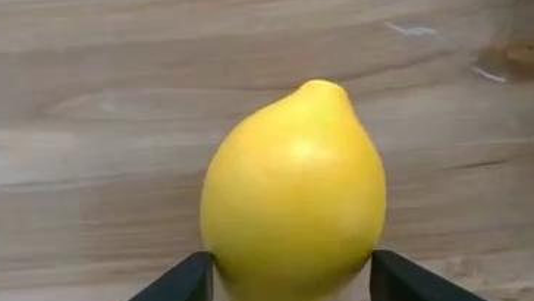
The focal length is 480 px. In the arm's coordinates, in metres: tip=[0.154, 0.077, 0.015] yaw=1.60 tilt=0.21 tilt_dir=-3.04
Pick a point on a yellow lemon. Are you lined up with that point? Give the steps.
Yellow lemon: at (291, 203)
Where the gripper would land: (297, 271)
Error right in the picture ≈ -0.002 m
Error up in the picture ≈ 0.016 m
Picture right, in the arm's axes = (cos(yaw), sin(yaw)) = (cos(1.60), sin(1.60)) = (-0.029, 1.000)
Picture up, in the arm's axes = (-sin(yaw), cos(yaw)) = (-1.000, -0.029)
Move = error right × picture right + error up × picture up = -0.002 × (-0.029, 1.000) + 0.016 × (-1.000, -0.029) = (-0.016, -0.002) m
Goal = tip + move = (0.154, 0.077) + (-0.016, -0.002) = (0.138, 0.075) m
Distance to move = √((-0.016)² + (-0.002)²) = 0.016 m
Lined up (within 0.02 m)? 0.016 < 0.02, so yes
